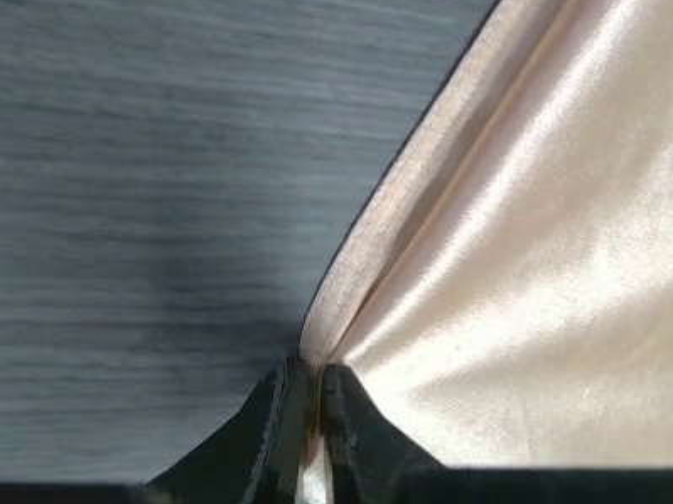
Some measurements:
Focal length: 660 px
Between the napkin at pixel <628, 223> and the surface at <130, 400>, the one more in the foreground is the surface at <130, 400>.
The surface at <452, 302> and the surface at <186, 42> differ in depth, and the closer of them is the surface at <186, 42>.
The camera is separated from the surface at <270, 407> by 10.9 cm.
